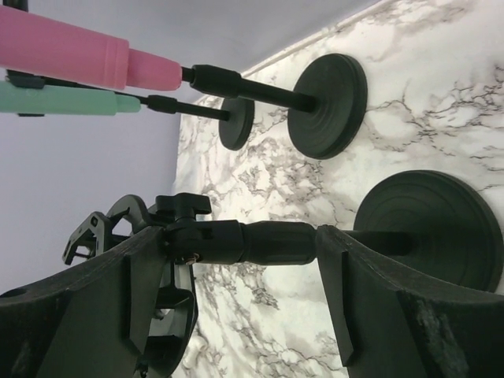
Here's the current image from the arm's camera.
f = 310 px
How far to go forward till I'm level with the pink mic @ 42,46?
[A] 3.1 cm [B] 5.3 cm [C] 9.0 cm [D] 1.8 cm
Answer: [C] 9.0 cm
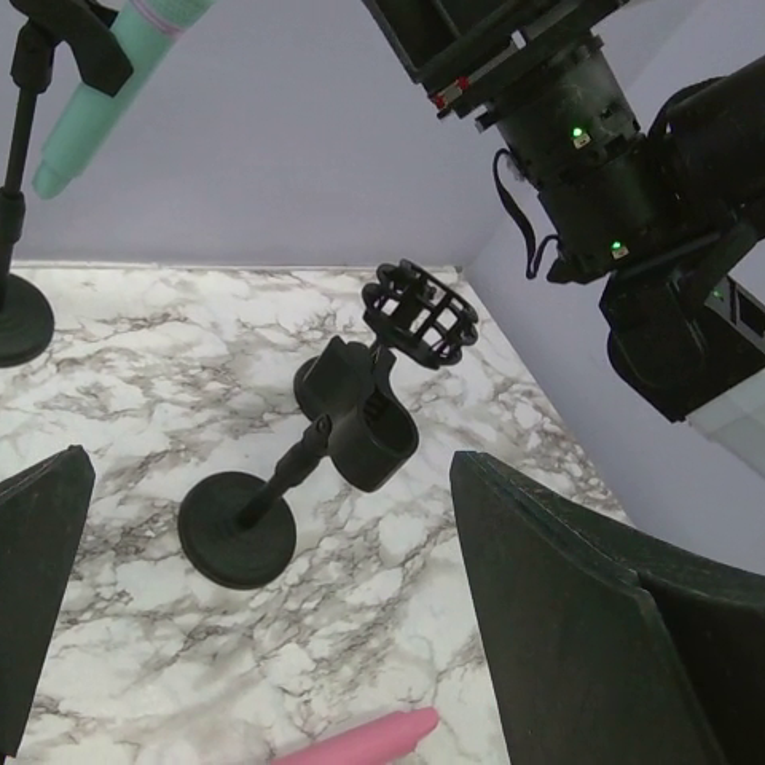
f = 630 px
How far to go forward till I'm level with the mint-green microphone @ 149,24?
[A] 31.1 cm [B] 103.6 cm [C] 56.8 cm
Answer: [A] 31.1 cm
